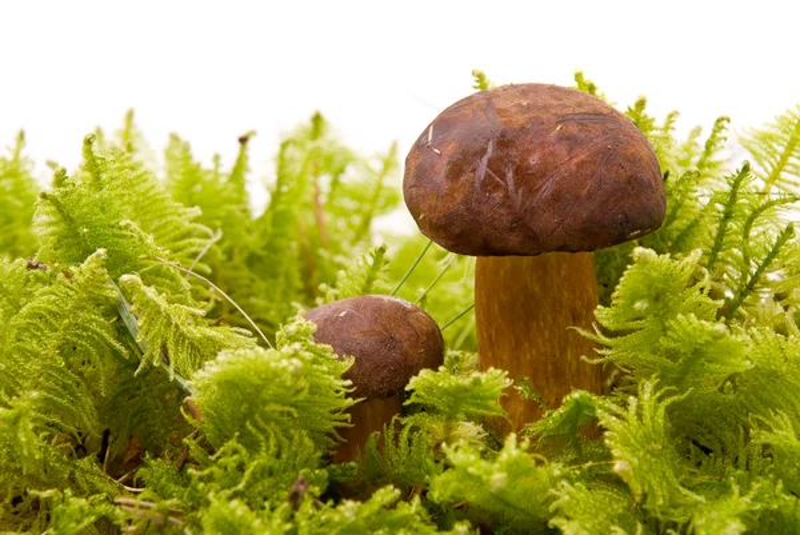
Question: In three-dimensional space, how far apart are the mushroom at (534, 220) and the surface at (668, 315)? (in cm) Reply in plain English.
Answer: My estimate is 2.9 centimeters.

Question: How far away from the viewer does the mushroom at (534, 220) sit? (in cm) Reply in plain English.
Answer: Approximately 21.8 centimeters.

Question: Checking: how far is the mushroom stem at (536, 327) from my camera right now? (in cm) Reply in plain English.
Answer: It's 24.7 centimeters away.

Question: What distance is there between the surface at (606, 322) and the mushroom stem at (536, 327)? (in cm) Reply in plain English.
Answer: approx 3.4 centimeters

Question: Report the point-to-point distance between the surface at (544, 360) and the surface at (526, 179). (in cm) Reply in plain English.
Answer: Looks like 4.4 centimeters.

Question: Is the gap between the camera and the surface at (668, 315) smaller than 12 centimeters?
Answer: no

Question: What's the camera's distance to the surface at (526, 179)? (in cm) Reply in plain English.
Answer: About 22.0 centimeters from the camera.

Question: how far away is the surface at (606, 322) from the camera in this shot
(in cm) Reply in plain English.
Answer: Estimated at 21.4 centimeters.

